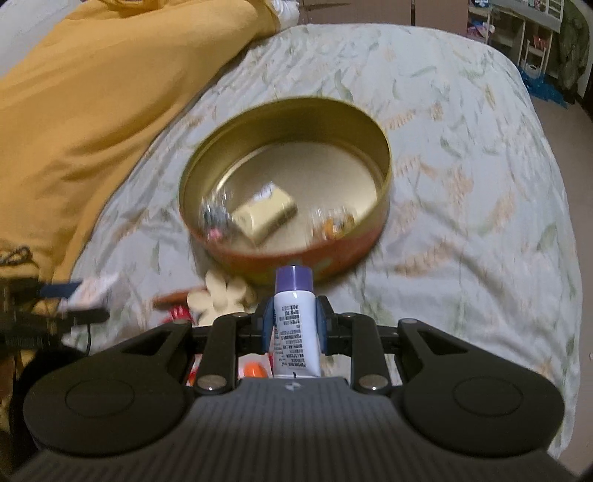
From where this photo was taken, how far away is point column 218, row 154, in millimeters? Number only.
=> 404
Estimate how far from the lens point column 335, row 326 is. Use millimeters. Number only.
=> 96
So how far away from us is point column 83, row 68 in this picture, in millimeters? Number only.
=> 368
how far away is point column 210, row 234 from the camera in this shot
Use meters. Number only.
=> 0.347
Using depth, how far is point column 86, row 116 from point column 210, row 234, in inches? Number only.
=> 14.8
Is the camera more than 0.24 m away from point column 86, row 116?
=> yep
